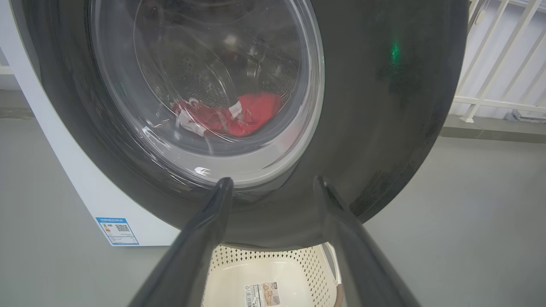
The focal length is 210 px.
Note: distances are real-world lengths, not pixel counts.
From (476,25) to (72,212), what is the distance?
6.425 feet

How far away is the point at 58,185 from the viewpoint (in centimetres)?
68.8

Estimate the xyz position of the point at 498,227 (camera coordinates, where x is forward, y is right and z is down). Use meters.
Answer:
(0.681, 0.790, 0.268)

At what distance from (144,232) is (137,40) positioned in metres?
0.422

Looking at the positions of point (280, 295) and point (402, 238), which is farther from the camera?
point (402, 238)

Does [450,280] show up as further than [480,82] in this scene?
No

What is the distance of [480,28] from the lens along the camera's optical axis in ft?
3.404

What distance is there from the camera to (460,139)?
3.902ft

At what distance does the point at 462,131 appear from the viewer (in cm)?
118.6

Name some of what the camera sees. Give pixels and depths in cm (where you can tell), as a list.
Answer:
- clothes [252,115]: 42.4 cm
- door [384,106]

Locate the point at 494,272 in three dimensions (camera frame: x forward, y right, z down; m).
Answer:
(0.545, 0.627, 0.344)

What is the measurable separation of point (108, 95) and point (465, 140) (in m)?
1.641

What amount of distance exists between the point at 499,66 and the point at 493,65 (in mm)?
30

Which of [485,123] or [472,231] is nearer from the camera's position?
[472,231]

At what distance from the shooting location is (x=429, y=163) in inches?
38.37

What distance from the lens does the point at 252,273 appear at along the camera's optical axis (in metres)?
0.502

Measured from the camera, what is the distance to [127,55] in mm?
315

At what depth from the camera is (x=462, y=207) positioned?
753mm
